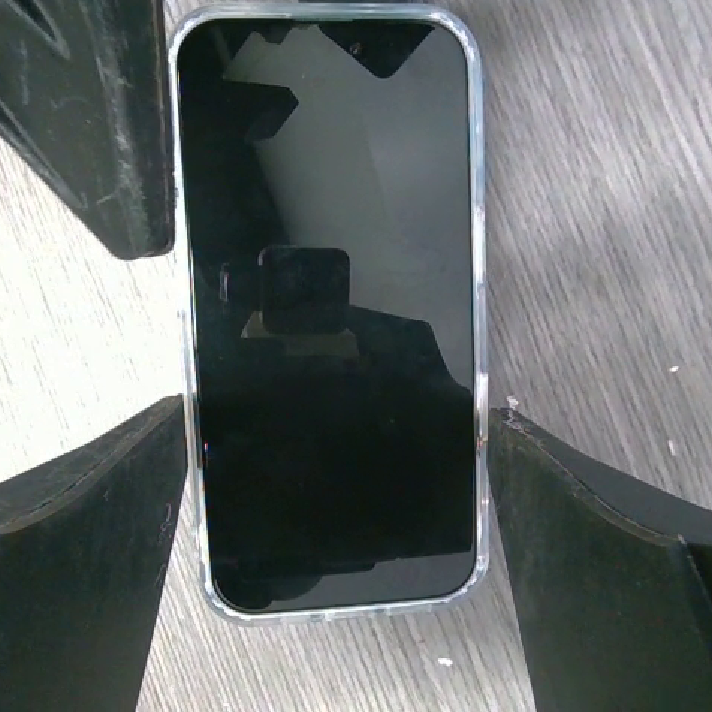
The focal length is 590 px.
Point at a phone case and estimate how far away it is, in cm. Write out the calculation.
Location: (437, 17)
Edge pixels: (180, 316), (485, 307)
Span in pixels = sqrt((485 - 180)^2 + (316 - 307)^2) = 305 px
Real span: about 7.3 cm
Distance from the camera = focal length * real span / span in pixels = 590 * 7.3 / 305 = 14.1 cm
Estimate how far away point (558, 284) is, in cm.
16.4
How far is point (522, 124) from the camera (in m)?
0.164
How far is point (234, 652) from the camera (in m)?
0.186
